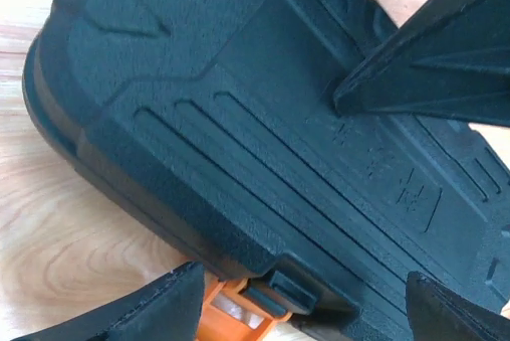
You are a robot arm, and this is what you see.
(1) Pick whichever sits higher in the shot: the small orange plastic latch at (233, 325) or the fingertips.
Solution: The fingertips.
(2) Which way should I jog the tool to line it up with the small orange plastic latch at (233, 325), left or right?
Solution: Left.
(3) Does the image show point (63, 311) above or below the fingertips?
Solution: Below.
